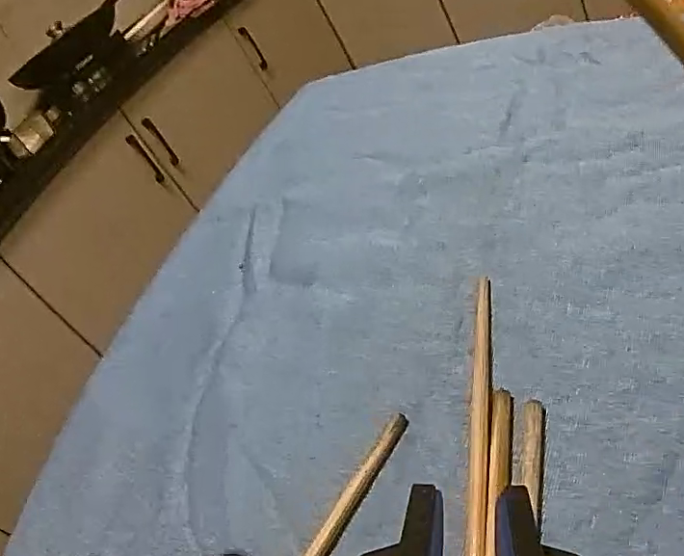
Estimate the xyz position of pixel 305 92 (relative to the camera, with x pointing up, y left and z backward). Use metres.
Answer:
(0.203, 0.045, -0.628)

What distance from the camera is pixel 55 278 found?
1.005 meters

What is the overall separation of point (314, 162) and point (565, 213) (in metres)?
0.243

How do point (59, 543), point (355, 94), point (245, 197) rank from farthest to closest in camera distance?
point (355, 94) → point (245, 197) → point (59, 543)

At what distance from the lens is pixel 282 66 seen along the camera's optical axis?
1.501 m

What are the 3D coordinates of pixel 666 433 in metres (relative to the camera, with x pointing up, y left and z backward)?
(-0.057, -0.120, -0.191)

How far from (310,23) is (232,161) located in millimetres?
520

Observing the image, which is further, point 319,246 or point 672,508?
point 319,246

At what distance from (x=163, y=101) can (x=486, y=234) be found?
1.066 meters

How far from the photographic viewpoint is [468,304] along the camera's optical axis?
0.289 metres

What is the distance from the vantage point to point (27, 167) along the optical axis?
39.68 inches

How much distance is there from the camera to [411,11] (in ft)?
4.962

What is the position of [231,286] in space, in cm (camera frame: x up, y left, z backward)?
(-0.5, 7.8, -41.4)

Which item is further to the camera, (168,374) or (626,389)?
(168,374)

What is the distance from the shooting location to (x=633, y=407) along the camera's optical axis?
207mm

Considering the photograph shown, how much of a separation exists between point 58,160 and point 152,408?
832mm

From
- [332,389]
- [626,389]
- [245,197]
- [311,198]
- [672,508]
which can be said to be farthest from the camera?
[245,197]

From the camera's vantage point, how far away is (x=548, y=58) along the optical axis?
0.438 metres

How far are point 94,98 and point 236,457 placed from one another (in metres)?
1.090

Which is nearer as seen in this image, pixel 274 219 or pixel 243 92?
pixel 274 219

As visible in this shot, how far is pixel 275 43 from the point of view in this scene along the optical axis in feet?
4.839

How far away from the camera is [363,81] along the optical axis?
0.573 m

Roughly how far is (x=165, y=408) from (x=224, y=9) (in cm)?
123.7
